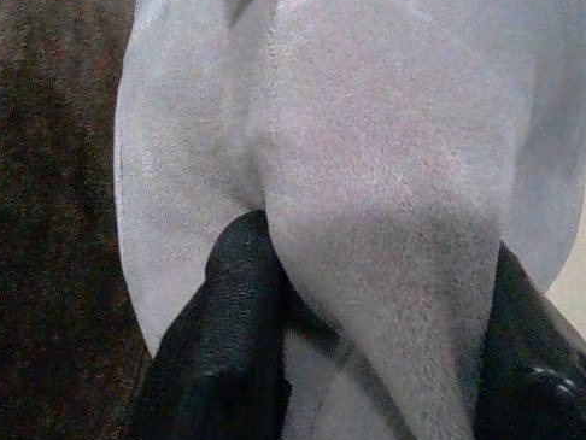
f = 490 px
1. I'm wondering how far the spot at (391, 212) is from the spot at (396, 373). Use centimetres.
2.1 cm
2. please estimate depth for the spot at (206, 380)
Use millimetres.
62 mm
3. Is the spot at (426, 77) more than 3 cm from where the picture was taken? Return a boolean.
true
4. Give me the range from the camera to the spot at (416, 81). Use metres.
0.068 m
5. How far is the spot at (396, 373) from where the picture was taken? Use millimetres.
65 mm
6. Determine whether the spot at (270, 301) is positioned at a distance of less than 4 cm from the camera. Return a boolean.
false
